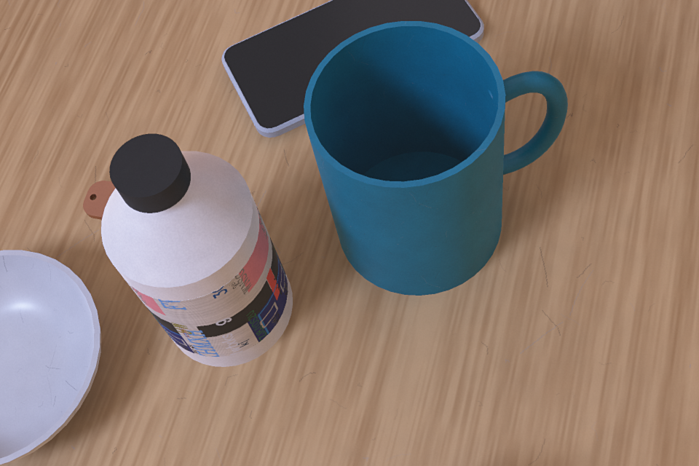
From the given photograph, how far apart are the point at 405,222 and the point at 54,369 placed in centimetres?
20.8

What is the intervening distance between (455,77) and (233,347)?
171 millimetres

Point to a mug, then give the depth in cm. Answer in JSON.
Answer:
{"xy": [419, 131], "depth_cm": 51.9}

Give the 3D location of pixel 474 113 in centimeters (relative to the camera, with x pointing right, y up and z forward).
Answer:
(6.2, 5.9, 47.8)

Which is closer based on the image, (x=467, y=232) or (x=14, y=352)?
(x=467, y=232)

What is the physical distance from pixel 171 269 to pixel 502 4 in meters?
0.288

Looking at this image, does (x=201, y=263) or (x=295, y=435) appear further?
(x=295, y=435)

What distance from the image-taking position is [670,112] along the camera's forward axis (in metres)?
0.533

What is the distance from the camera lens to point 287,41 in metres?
0.580

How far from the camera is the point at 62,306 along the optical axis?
0.512m

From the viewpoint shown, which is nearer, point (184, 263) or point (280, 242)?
point (184, 263)

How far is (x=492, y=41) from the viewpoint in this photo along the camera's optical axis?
0.571m

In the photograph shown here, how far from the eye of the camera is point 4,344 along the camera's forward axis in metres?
0.514

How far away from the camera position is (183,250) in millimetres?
402

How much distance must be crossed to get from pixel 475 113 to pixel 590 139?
8.9 cm

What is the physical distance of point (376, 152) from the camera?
1.729ft

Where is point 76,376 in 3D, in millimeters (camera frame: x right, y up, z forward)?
(-141, -74, 496)

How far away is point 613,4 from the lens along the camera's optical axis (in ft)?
1.878
